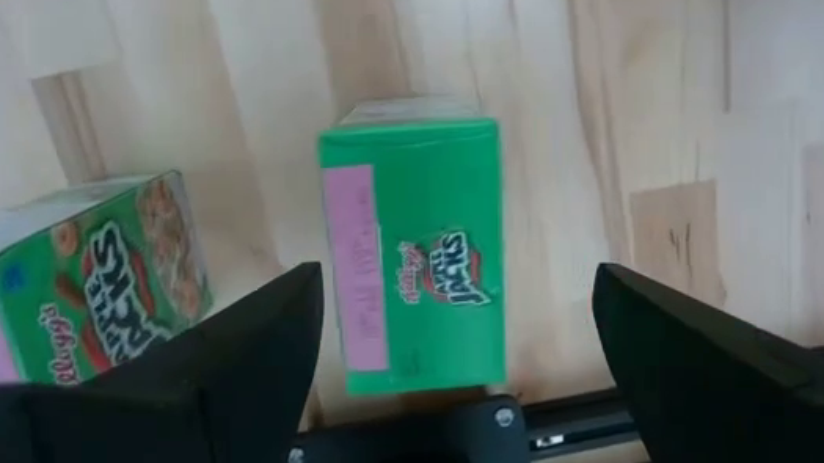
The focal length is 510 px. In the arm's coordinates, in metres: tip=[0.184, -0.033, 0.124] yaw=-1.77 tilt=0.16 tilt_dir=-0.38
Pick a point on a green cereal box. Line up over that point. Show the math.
Green cereal box: at (60, 284)
Spot straight below the gripper: (455, 258)
Gap right in the picture ~ -0.114 m
Gap up in the picture ~ -0.016 m
Picture right, in the arm's axes = (cos(yaw), sin(yaw)) = (cos(-1.77), sin(-1.77)) = (-0.198, -0.980)
Picture up, in the arm's axes = (-sin(yaw), cos(yaw)) = (0.980, -0.198)
Move = gap right * picture right + gap up * picture up = -0.114 * (-0.198, -0.980) + (-0.016) * (0.980, -0.198) = (0.007, 0.115) m
Goal = tip + move = (0.184, -0.033) + (0.007, 0.115) = (0.191, 0.082) m
Distance to move = sqrt(0.007**2 + 0.115**2) = 0.115 m
Lined up already (within 0.02 m)? 0.115 >= 0.02, so no
